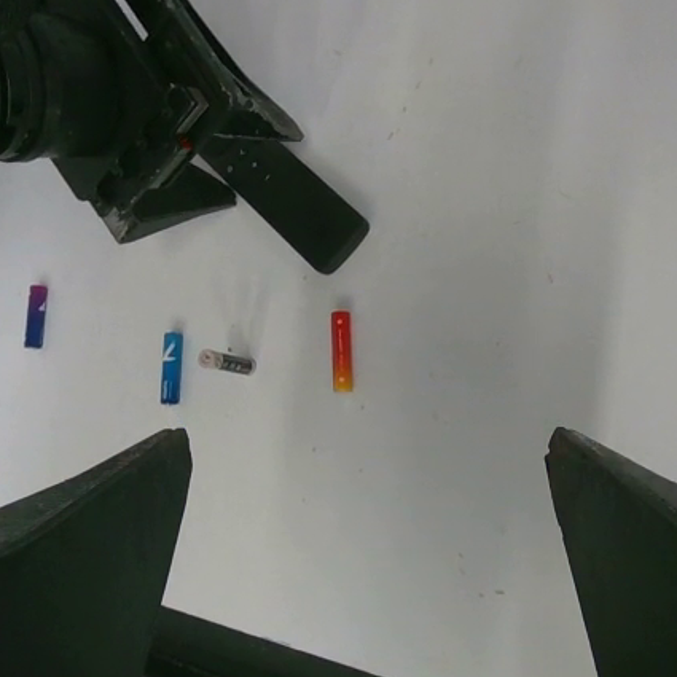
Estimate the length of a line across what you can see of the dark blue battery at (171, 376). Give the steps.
Real span ≈ 4.3 cm
Endpoints: (170, 404), (174, 332)
Span in the image = √((174 - 170)² + (404 - 332)²) = 72 px
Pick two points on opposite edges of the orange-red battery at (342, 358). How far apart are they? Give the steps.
Real span ≈ 4.3 cm
Endpoints: (341, 311), (343, 392)
Span in the image = √((343 - 341)² + (392 - 311)²) = 81 px
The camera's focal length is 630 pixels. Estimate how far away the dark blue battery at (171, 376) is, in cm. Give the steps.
Distance from the camera = focal length × real span / span in the image = 630 × 4.3 / 72 = 37.6 cm
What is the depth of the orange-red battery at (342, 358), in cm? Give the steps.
Distance from the camera = focal length × real span / span in the image = 630 × 4.3 / 81 = 33.4 cm
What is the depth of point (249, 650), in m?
0.347
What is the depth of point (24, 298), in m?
0.431
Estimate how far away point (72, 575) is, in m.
0.093
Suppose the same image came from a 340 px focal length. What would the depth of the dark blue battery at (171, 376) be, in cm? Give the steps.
Distance from the camera = focal length × real span / span in the image = 340 × 4.3 / 72 = 20.3 cm
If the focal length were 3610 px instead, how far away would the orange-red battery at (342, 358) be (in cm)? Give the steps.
Distance from the camera = focal length × real span / span in the image = 3610 × 4.3 / 81 = 191.6 cm
